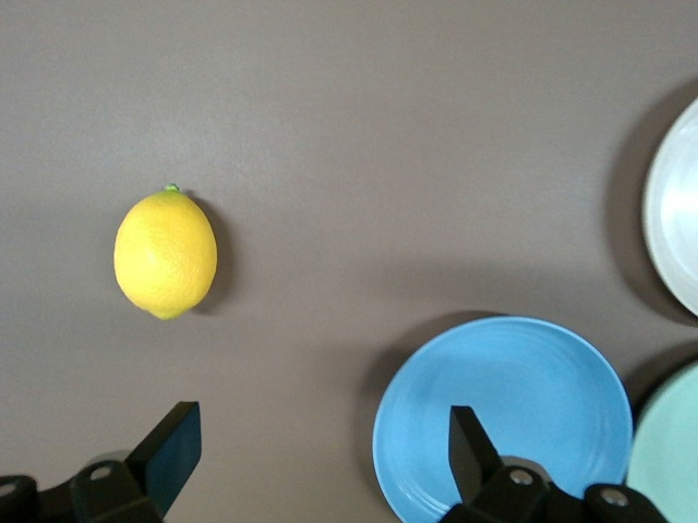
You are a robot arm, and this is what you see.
Operator: the lemon at (x=166, y=253) how wide
In inches, please. Format: JSON
Robot: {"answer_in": 2.4}
Operator: Between the lemon at (x=166, y=253) and the blue plate at (x=546, y=397), how far is it? In inches, please. Format: JSON
Robot: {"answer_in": 11.7}
Operator: What is the distance between the camera and the blue plate at (x=546, y=397)? In inches, please. Format: JSON
Robot: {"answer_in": 13.1}
